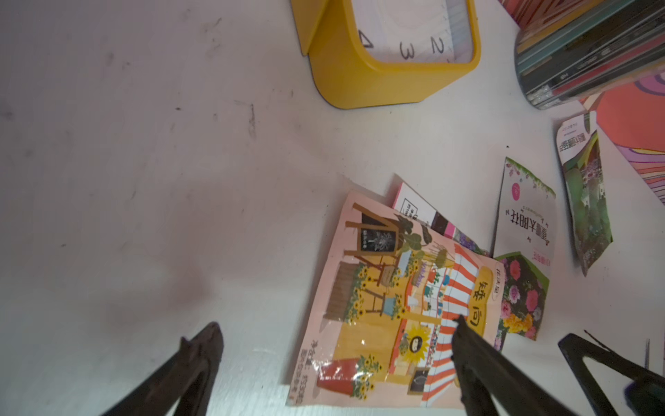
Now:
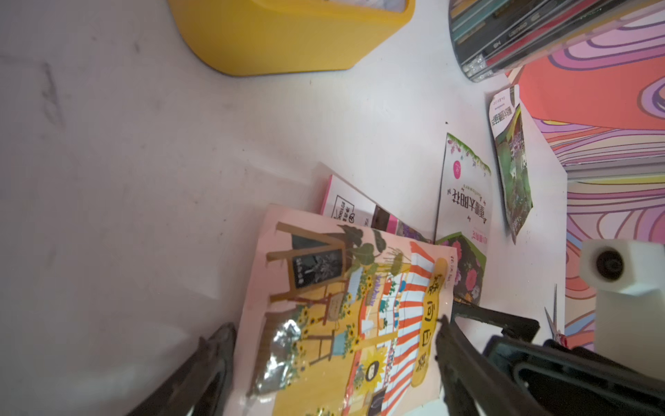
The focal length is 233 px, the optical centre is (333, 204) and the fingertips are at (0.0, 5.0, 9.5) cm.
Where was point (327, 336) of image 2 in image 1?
[379, 295]
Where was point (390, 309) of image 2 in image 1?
[434, 297]
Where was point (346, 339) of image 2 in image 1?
[394, 305]
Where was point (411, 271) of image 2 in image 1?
[455, 269]
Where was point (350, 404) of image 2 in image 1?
[396, 366]
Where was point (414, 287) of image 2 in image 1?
[458, 285]
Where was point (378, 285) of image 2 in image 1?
[424, 271]
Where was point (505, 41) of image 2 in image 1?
[574, 72]
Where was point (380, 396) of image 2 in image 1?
[423, 376]
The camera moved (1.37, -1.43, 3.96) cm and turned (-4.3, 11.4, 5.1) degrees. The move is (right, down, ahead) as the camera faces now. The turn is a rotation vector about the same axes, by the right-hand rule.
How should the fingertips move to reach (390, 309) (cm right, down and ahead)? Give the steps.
Match in image 1: (434, 297)
Lens distortion: small
Without the rotation = (434, 297) rotated by (4.3, -11.4, -5.1) degrees = (387, 266)
Parallax in y = 266 - 309 = -43 px
Pixels from centre = 266 - 204 = 62 px
Depth = (focal length × move down - pixels from centre × move ahead) / parallax = (233 × (-1.43) - 62 × 3.96) / (-43) = (-333.19 - 245.52) / (-43) = -578.71 / (-43) = 13.5 cm
Right of the camera ≈ 3.3 cm
Down from the camera ≈ 5.7 cm
From the fingertips = (right, down, depth) - fingertips = (3.3, 5.7, 13.5) - (0.0, 5.0, 9.5) = (3.3, 0.7, 4.0) cm
If I closed now, would that point be between the fingertips? no
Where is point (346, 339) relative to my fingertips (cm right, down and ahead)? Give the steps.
Match in image 1: (394, 305)
Lens distortion: small
Without the rotation = (394, 305) rotated by (4.3, -11.4, -5.1) degrees = (353, 278)
Parallax in y = 278 - 339 = -61 px
Pixels from centre = 278 - 204 = 74 px
Depth = (focal length × move down - pixels from centre × move ahead) / parallax = (233 × (-1.43) - 74 × 3.96) / (-61) = (-333.19 - 293.04) / (-61) = -626.23 / (-61) = 10.3 cm
Right of the camera ≈ 0.6 cm
Down from the camera ≈ 5.6 cm
From the fingertips = (right, down, depth) - fingertips = (0.6, 5.6, 10.3) - (0.0, 5.0, 9.5) = (0.6, 0.6, 0.8) cm
If I closed now, would that point be between the fingertips? yes
